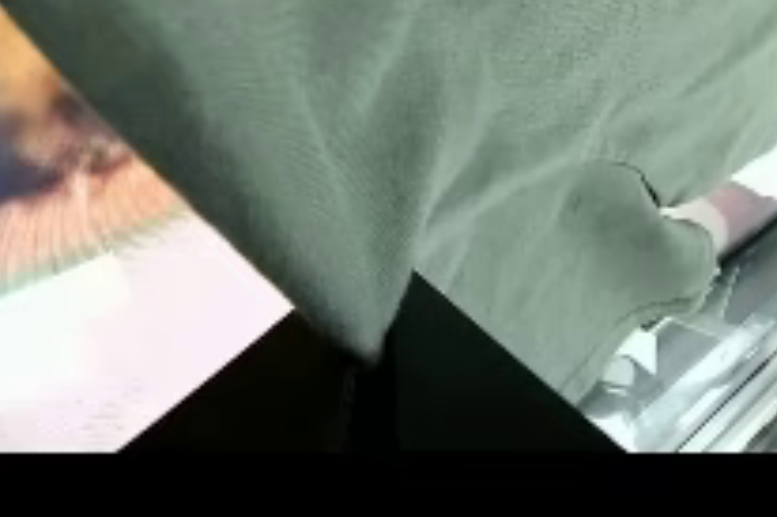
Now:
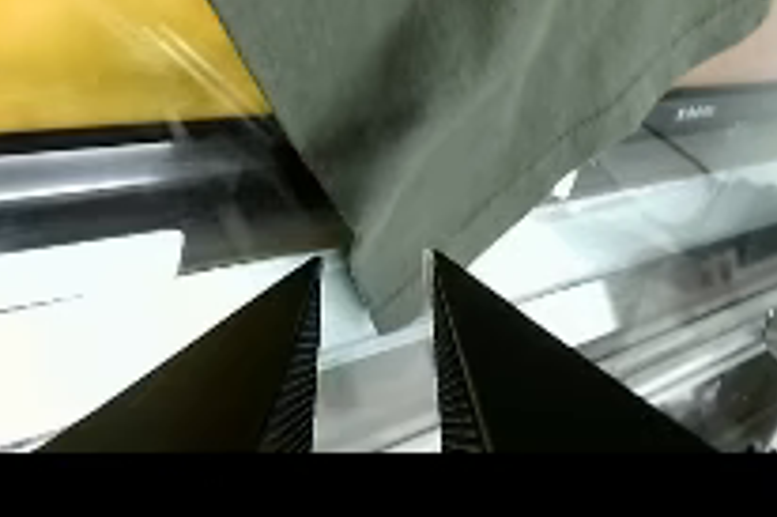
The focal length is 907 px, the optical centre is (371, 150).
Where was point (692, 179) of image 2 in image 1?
[700, 360]
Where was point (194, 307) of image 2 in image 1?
out of view
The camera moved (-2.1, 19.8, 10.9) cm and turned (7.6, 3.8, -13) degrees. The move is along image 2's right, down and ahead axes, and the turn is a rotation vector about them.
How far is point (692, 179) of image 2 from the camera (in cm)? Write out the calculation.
Same point in image 1: (700, 360)
Lens distortion: small
Without the rotation = (700, 360) rotated by (-7.6, -3.8, 13) degrees = (577, 550)
Disparity in y = 550 − 179 = 371 px
Pixels from centre = 550 − 150 = 400 px
Depth = (focal length × move down − pixels from centre × move ahead) / disparity = (907 × 19.8 − 400 × 10.9) / 371 = (17958.6 − 4360) / 371 = 13598.6 / 371 = 36.7 cm
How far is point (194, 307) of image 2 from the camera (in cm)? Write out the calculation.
Same point in image 1: out of view, so can't triangulate
Depth by eye ≈ 22.3 cm
